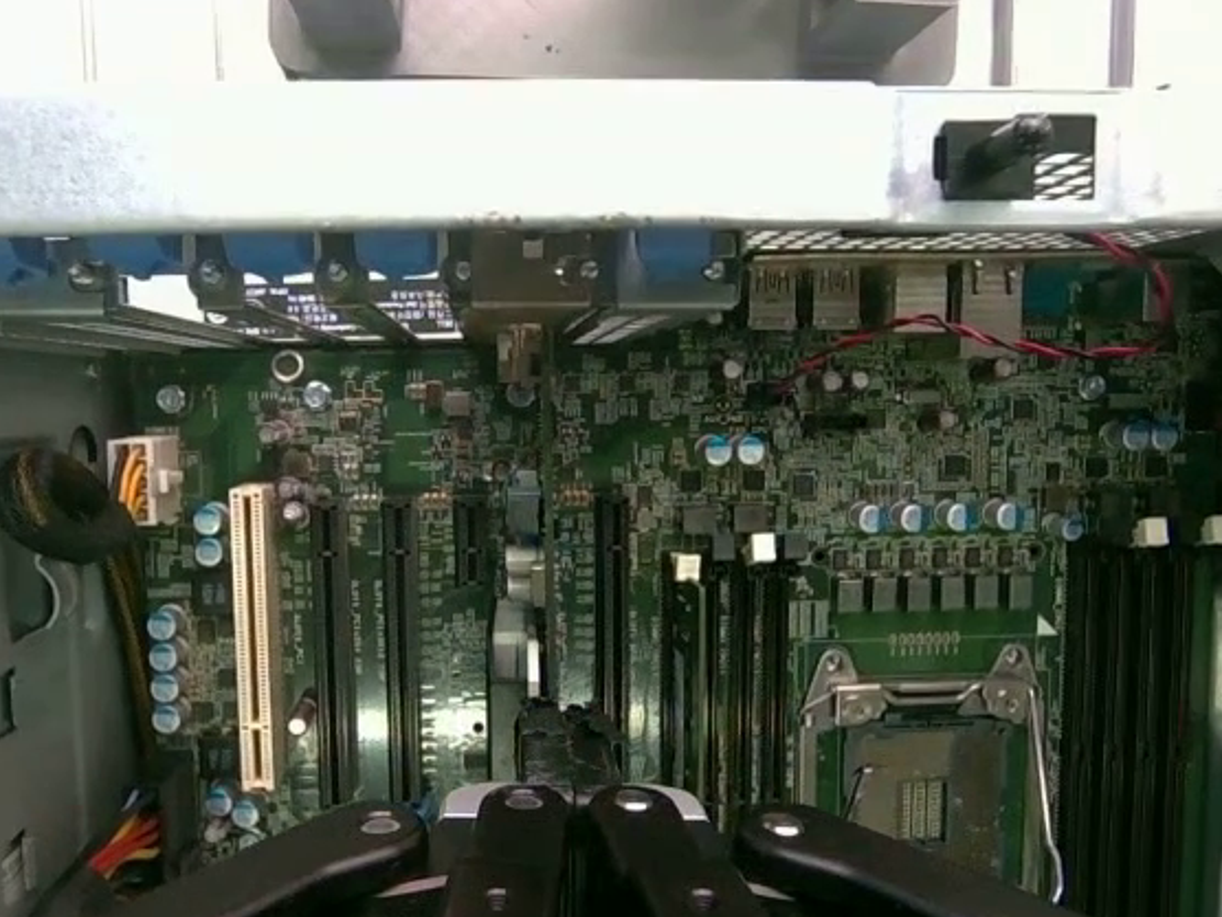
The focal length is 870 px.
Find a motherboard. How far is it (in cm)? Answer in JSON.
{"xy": [818, 568], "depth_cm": 25.7}
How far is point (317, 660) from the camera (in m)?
0.252
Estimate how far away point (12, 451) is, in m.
0.197
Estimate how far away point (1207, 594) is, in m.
0.262
